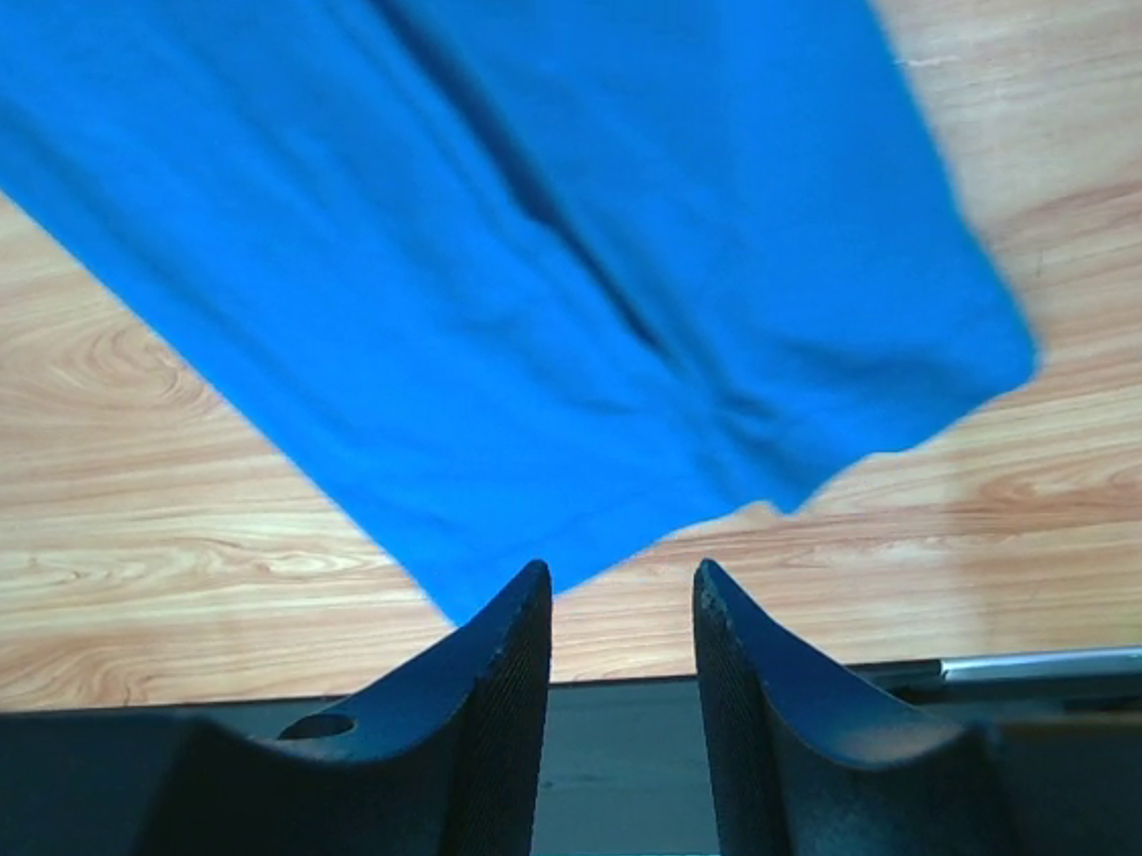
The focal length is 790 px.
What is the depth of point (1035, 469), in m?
0.245
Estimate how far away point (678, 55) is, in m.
0.192
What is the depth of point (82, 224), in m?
0.235
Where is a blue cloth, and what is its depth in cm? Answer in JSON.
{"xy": [571, 276], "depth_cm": 22.3}
